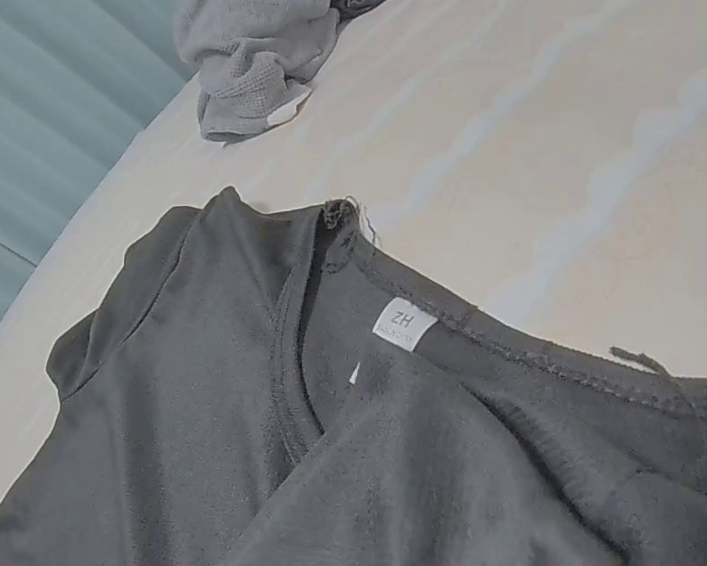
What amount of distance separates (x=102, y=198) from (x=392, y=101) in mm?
801

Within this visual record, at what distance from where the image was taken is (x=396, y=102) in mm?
272

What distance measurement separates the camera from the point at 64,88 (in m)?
1.29

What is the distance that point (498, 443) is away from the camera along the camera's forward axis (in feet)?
0.37

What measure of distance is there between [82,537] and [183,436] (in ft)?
0.29

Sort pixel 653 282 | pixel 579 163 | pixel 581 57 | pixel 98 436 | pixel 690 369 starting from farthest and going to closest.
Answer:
pixel 98 436
pixel 581 57
pixel 579 163
pixel 653 282
pixel 690 369

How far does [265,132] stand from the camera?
15.21 inches

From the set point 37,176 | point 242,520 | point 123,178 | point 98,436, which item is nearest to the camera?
point 242,520

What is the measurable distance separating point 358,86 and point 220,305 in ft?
0.61

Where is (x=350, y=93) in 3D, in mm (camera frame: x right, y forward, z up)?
(-1, 326, 131)

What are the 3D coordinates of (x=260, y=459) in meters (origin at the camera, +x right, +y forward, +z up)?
(-0.032, 0.147, -0.058)

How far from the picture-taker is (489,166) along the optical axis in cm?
18.4

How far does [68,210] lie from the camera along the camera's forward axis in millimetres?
1425

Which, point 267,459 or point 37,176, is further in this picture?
point 37,176

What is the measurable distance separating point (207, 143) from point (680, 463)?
0.51 m

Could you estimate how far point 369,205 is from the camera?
216 millimetres

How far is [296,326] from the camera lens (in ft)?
0.60

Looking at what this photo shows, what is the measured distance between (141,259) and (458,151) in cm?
24.0

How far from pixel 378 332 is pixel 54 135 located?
1573 millimetres

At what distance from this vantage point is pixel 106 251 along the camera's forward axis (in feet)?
1.75

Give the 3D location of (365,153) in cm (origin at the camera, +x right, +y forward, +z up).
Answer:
(0.6, 25.2, 6.8)

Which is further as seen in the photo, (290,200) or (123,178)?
(123,178)

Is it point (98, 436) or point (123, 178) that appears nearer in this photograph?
point (98, 436)
